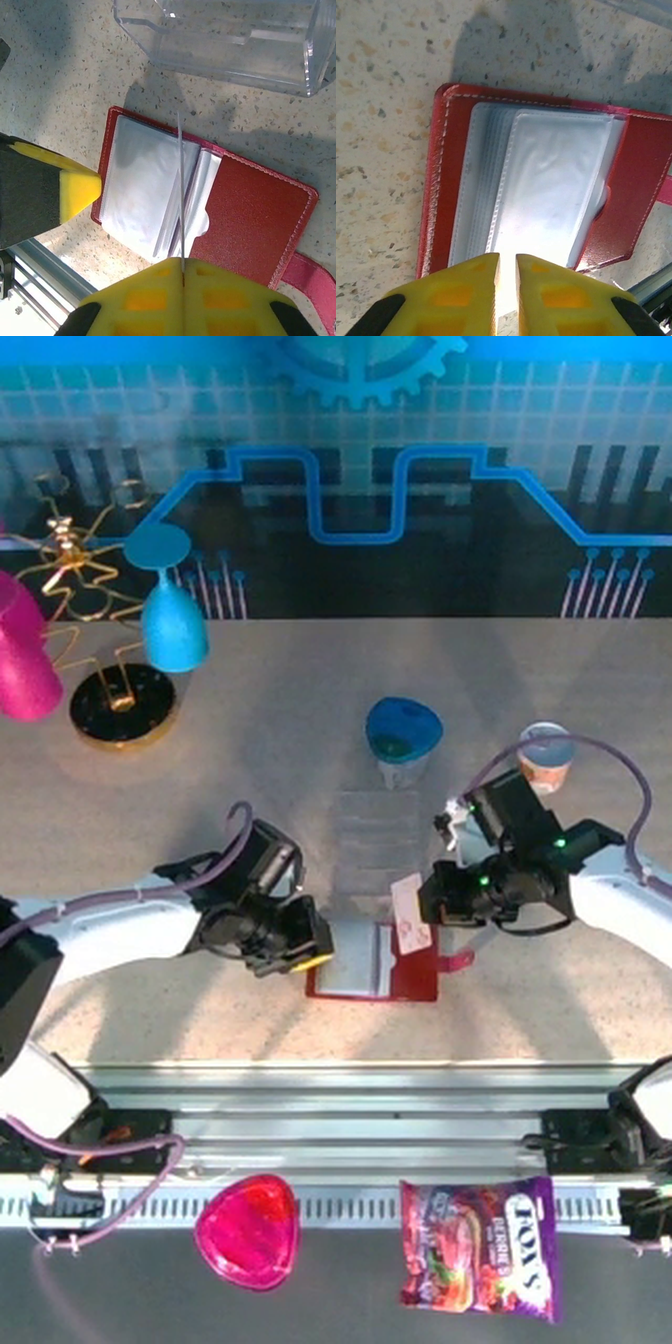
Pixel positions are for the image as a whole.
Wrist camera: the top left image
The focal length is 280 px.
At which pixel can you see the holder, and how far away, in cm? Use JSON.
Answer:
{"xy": [253, 209], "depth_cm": 15.7}

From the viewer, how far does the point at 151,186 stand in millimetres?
193

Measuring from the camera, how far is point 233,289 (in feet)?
0.23

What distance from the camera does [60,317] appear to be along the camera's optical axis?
317mm

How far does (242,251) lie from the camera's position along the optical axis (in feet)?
0.54

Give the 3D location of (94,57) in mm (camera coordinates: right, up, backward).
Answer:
(-59, 90, -226)

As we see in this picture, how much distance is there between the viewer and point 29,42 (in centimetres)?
27.6

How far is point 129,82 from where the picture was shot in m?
0.21

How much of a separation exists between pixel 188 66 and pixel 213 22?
0.03 meters

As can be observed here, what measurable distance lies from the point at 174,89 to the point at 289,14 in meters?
0.08

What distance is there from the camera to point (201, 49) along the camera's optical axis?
0.555 feet

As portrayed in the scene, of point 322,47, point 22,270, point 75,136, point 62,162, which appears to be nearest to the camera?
point 322,47

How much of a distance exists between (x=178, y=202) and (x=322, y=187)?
0.09 metres

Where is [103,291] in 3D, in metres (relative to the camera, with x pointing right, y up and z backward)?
(-0.016, -0.031, -0.069)

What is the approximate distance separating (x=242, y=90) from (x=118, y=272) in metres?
0.19

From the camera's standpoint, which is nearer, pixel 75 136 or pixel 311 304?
pixel 311 304

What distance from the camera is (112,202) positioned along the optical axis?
218 mm

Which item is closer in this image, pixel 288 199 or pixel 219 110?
pixel 288 199
